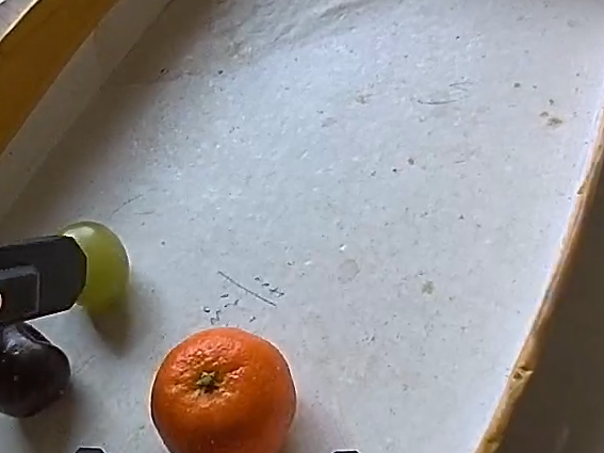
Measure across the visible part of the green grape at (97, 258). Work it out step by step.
True size ~ 2.7 cm
Endpoints: (88, 222), (110, 310)
Apparent size = sqrt((110 - 88)**2 + (310 - 222)**2) = 91 px
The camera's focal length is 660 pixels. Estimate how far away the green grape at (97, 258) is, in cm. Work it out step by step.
Distance = focal length * true size / apparent size = 660 * 2.7 / 91 = 19.6 cm
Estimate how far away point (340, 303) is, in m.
0.182
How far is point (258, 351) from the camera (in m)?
0.156
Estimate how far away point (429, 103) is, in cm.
20.3
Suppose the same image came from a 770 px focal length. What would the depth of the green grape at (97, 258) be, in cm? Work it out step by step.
Distance = focal length * true size / apparent size = 770 * 2.7 / 91 = 22.8 cm
